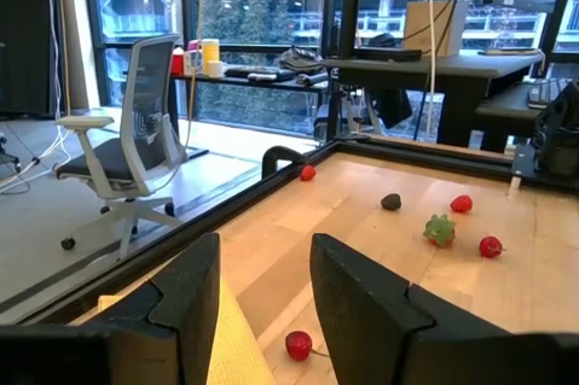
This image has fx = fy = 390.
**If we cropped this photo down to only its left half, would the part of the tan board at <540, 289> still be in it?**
no

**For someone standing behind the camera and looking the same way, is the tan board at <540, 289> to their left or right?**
right

